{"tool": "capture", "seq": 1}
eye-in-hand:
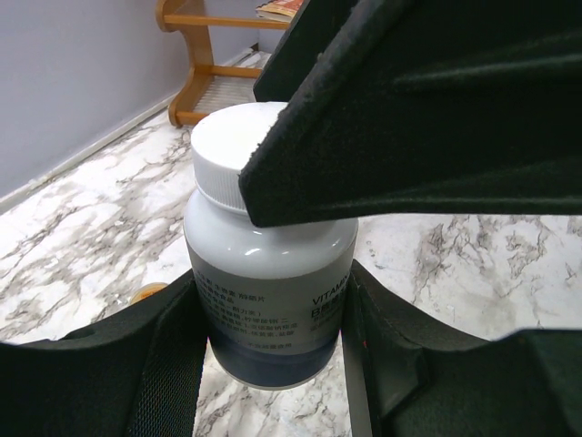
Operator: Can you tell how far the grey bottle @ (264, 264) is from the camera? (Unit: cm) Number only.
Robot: 8.5
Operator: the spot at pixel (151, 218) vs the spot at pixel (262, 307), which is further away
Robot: spot at pixel (151, 218)
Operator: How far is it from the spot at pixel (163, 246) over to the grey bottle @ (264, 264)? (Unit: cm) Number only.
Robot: 37.5
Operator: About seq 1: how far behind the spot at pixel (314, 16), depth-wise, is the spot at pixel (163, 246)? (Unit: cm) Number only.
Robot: 33.3
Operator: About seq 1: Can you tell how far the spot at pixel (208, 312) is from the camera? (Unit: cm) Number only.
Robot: 10.9
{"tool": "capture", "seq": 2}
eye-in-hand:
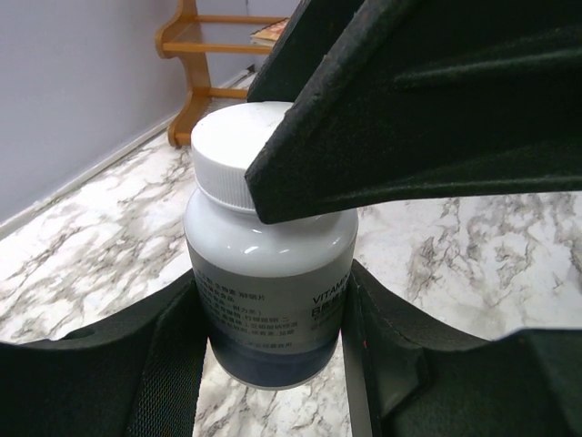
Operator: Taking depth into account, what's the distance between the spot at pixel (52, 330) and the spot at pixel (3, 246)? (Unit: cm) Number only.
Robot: 17.4
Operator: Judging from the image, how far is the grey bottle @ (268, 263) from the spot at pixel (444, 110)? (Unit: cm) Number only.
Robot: 5.0
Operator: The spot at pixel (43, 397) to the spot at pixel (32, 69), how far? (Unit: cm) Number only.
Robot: 57.0
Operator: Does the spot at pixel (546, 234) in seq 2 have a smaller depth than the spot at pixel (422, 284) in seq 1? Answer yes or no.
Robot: No.
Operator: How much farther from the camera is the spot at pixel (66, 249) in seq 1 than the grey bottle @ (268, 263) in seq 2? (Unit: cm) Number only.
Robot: 33.9
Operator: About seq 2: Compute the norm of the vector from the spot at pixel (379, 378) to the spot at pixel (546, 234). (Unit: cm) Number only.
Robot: 49.1
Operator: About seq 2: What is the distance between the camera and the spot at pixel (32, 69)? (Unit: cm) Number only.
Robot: 46.8
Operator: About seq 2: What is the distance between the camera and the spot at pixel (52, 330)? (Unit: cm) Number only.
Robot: 38.3
